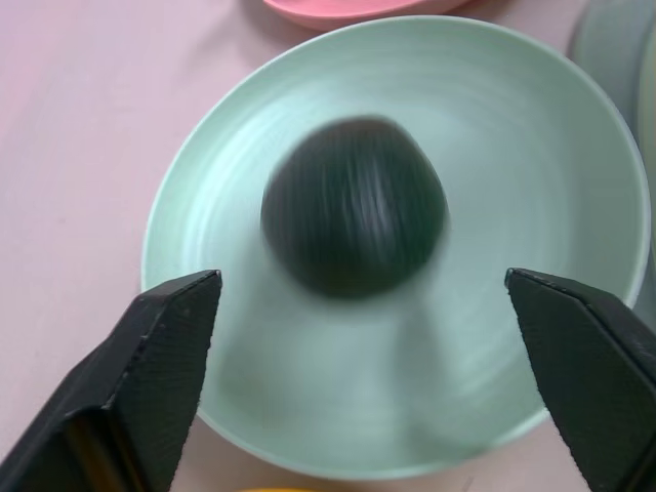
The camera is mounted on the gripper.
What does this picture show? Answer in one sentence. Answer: It shows a gripper's view of a blurry dark green, avocado-like object over a mint green plate on a pale pinkish surface.
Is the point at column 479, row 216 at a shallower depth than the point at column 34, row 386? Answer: Yes
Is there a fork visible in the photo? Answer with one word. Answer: No
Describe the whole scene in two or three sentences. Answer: A dark green, rounded object that looks like an avocado is above a mint green plate on a pale pinkish surface, blurred as if by motion. Two dark gripper fingers reach in from the lower left and lower right. Parts of a pink dish and other pale green dishware show at the top and right edges.
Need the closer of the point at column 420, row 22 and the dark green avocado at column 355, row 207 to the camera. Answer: dark green avocado at column 355, row 207
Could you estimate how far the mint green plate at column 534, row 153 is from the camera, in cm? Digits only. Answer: 15.2
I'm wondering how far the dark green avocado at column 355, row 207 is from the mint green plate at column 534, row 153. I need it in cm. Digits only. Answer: 7.7
